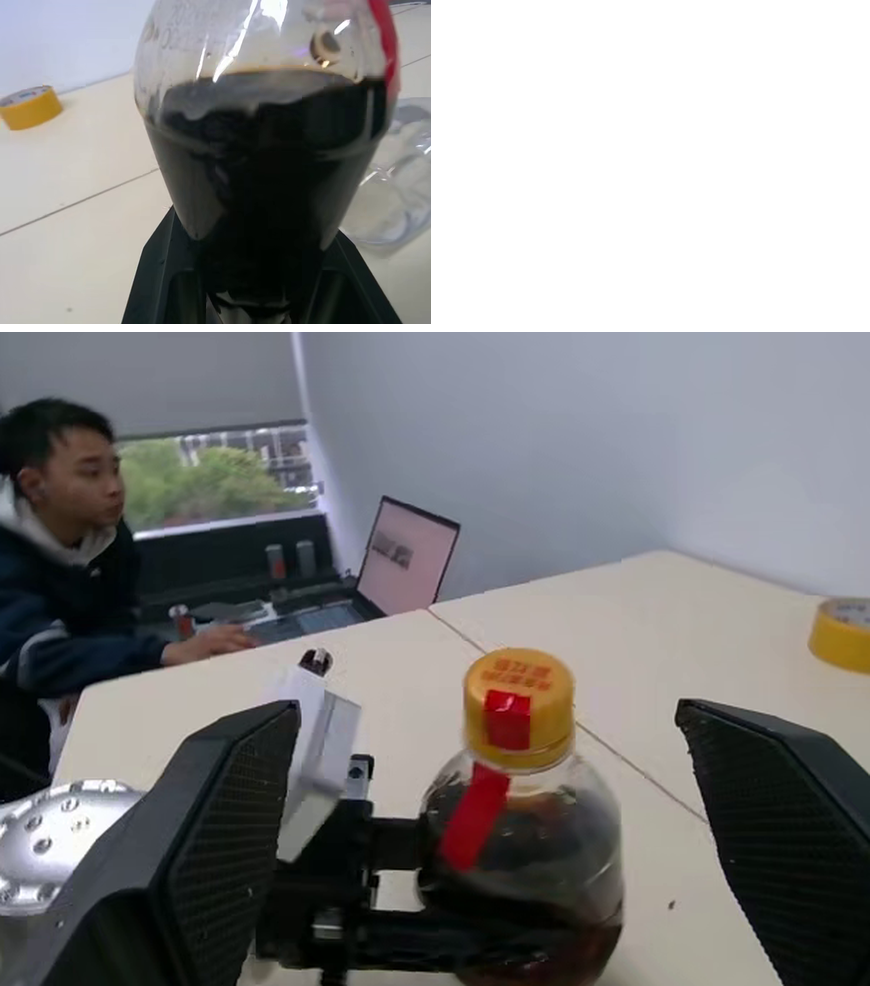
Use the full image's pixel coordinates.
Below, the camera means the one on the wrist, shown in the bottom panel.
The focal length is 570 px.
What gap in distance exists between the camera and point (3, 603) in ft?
2.855

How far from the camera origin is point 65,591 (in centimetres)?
97.8

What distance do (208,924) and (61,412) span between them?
111.3 cm

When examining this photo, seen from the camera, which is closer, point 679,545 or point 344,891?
point 344,891

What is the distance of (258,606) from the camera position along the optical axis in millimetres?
979

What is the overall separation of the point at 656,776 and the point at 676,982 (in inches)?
6.08

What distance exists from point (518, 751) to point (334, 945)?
9.1cm

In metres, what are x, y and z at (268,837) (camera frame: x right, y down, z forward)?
(-0.025, 0.027, 0.085)

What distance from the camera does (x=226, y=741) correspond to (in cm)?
7.6

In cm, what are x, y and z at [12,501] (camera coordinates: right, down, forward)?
(-69.5, -25.9, 91.8)

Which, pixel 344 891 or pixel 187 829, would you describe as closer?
pixel 187 829

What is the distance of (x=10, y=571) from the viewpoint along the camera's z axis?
35.53 inches

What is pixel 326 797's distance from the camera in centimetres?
15.1

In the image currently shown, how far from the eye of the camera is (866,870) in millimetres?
60

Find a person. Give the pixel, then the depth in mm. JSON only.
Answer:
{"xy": [54, 563], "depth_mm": 962}

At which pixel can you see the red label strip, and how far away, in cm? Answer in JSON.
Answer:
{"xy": [478, 816], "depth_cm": 15.8}

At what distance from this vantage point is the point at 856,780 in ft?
0.224

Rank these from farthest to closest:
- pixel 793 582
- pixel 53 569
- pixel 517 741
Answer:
pixel 53 569 → pixel 793 582 → pixel 517 741

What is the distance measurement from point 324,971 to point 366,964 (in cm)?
1.4

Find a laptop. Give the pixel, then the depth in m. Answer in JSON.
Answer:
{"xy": [389, 563], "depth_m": 1.033}
